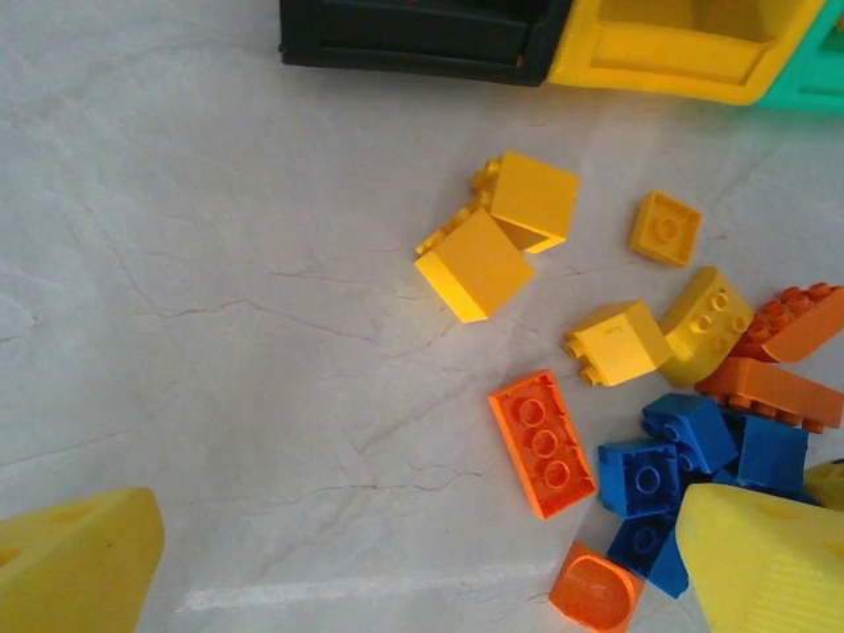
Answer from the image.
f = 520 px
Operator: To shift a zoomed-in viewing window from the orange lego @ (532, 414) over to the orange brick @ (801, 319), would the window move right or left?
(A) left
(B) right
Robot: B
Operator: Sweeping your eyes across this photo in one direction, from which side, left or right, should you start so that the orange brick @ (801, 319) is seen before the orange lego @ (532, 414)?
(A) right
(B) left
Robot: A
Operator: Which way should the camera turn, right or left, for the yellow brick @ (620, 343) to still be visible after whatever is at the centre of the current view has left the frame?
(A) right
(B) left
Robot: A
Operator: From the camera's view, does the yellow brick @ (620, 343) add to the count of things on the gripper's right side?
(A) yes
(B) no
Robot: A
